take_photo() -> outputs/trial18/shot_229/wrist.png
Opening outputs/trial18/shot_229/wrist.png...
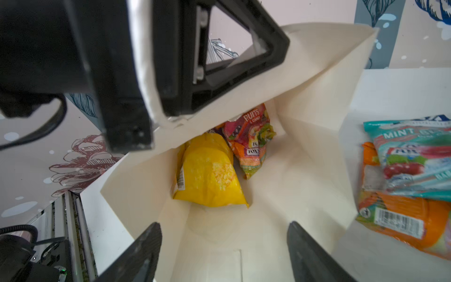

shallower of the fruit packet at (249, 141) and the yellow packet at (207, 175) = the yellow packet
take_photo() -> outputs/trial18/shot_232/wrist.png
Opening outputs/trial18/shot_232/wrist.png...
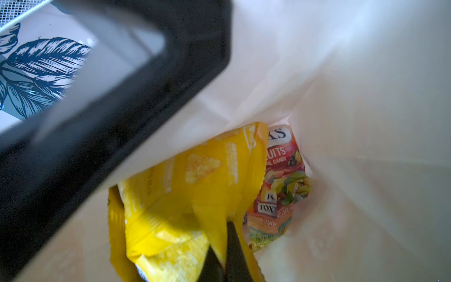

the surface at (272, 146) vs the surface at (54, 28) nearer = the surface at (272, 146)
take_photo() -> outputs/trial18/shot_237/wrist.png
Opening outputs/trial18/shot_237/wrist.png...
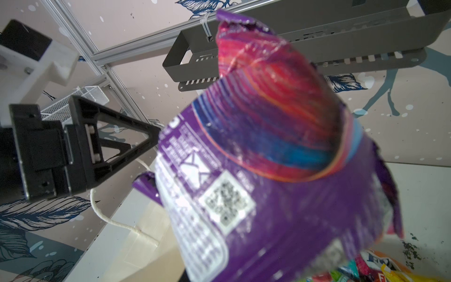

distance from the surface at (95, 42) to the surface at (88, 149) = 0.617 meters
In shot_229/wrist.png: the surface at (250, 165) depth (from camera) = 0.272 meters
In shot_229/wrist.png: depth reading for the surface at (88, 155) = 0.532 meters
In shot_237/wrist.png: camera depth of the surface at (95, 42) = 0.531 meters
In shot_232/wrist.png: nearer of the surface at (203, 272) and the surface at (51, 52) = the surface at (203, 272)
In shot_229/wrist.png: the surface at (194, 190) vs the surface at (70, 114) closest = the surface at (194, 190)
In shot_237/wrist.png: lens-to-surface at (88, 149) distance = 0.115 meters
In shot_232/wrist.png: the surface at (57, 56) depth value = 0.390 meters
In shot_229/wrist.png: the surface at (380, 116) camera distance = 0.312 meters
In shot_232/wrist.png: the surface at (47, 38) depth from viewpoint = 0.372 meters
